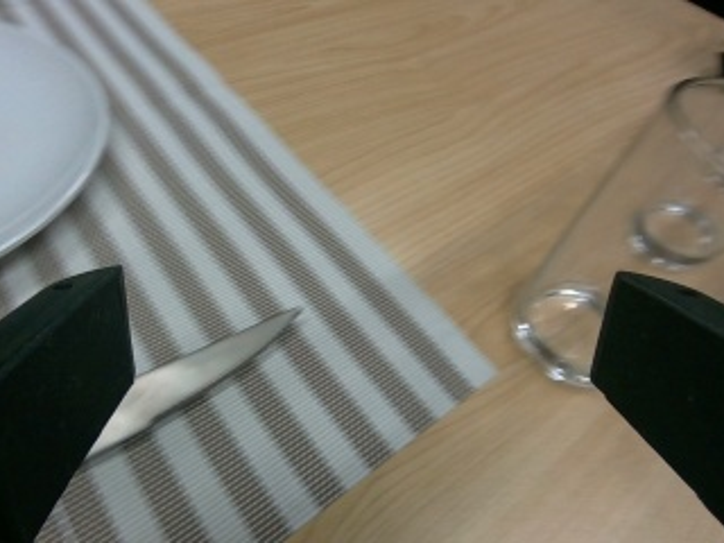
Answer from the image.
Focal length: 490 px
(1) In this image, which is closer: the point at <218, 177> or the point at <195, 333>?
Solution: the point at <195, 333>
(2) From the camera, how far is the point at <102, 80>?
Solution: 27.8 cm
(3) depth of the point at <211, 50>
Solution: 31.8 cm
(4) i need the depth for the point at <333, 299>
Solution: 21.8 cm
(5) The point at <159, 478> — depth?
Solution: 15.9 cm
